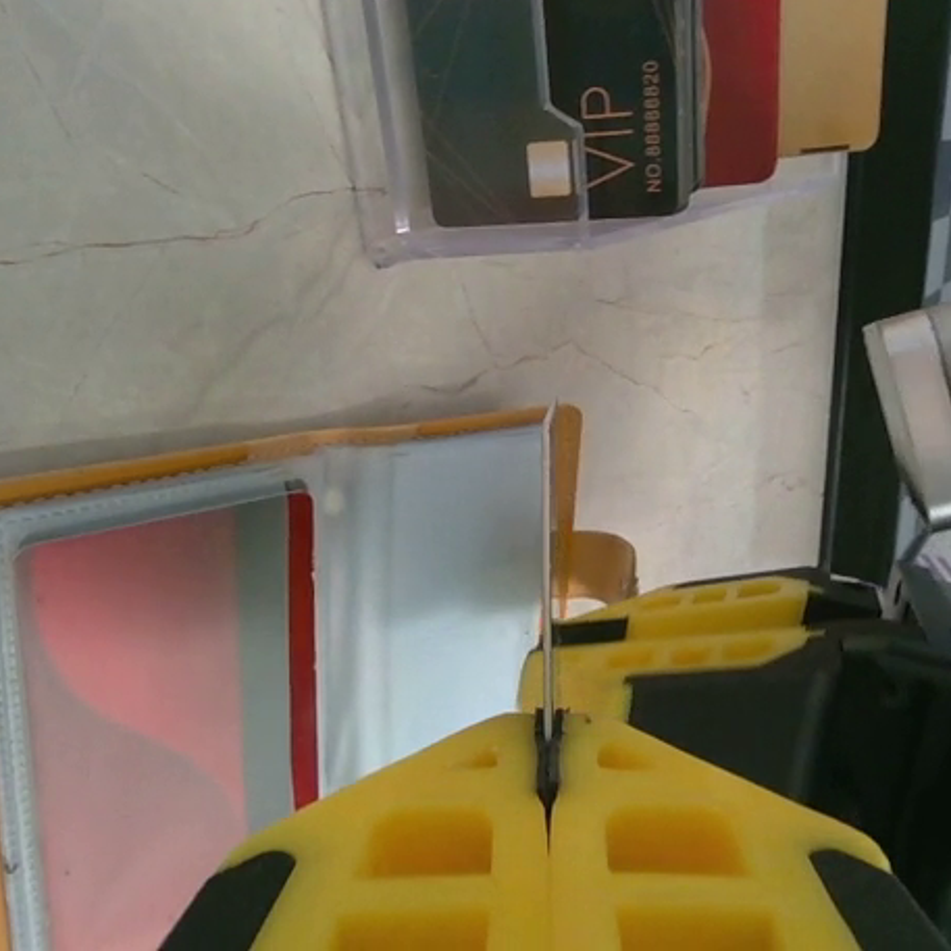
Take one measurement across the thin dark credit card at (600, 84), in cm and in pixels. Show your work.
Real size ≈ 2.8 cm
Opposite edges: (551, 86), (692, 82)
Size in the image = √((692 - 551)² + (86 - 82)²) = 141 px
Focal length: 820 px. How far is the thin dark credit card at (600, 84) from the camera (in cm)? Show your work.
Depth = focal length · real size / size in the image = 820 · 2.8 / 141 = 16.3 cm
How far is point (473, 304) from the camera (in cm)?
20.8
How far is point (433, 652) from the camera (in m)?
0.206
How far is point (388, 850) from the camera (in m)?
0.069
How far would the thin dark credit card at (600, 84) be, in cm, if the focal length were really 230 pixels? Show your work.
Depth = focal length · real size / size in the image = 230 · 2.8 / 141 = 4.6 cm
